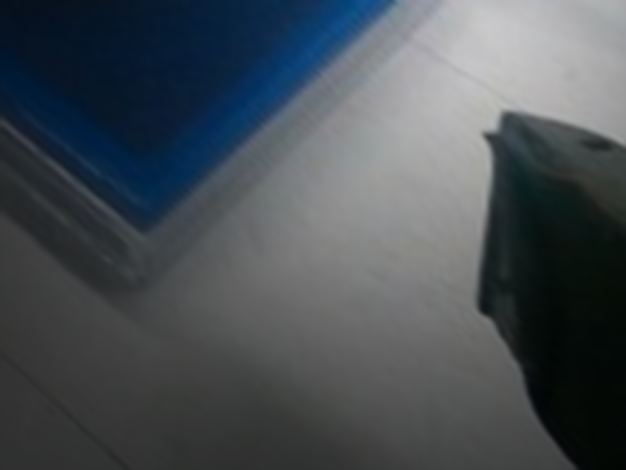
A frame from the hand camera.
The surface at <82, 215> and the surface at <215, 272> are 0.9 in apart.
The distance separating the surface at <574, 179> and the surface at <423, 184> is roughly 3.0 in.
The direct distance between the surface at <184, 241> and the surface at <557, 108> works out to 2.9 in.
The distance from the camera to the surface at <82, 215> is 5.5 in.
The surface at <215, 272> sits 5.9 in from the camera.
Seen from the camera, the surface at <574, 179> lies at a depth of 3.5 in.
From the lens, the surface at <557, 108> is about 7.0 in away.
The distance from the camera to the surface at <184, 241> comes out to 5.8 in.
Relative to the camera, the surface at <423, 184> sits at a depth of 6.5 in.
